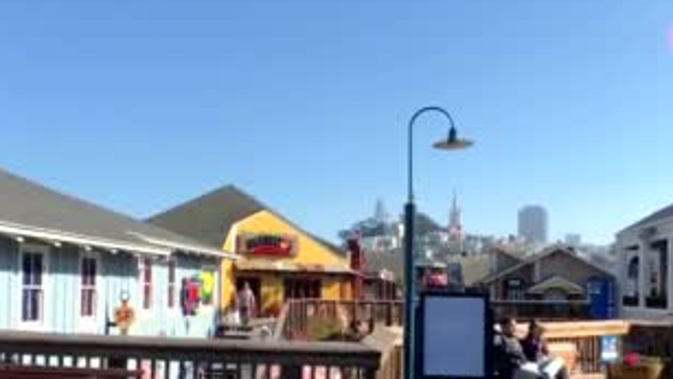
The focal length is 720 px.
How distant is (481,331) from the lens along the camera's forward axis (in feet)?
17.0

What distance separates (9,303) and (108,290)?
12.0 feet

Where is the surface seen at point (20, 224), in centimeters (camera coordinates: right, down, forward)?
(-437, 50, 989)

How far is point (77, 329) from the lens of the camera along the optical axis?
1219 cm

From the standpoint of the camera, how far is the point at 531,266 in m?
40.9

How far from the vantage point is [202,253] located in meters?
18.9

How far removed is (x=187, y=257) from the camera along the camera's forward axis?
1910 cm

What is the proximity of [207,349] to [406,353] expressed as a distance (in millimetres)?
1588

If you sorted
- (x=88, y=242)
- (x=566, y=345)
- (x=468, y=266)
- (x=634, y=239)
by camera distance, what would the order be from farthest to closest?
(x=468, y=266)
(x=634, y=239)
(x=88, y=242)
(x=566, y=345)

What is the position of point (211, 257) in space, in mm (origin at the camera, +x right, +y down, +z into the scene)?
(-3592, 1975, 20503)

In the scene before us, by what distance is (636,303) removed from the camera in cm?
2243

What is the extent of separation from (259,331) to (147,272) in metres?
3.02

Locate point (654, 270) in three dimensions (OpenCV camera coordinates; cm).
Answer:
(988, 256, 2242)

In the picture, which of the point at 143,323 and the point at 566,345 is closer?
the point at 566,345

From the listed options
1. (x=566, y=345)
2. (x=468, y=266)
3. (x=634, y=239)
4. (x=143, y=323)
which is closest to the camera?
(x=566, y=345)

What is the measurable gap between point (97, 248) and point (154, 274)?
3.78 meters

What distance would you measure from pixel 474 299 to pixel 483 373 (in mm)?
536

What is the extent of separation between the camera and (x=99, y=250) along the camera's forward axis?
1338 centimetres

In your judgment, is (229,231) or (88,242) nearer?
(88,242)

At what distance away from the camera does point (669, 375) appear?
10.3 meters

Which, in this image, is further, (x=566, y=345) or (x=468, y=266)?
(x=468, y=266)

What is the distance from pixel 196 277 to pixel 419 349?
1520cm

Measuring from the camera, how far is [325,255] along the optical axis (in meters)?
27.4
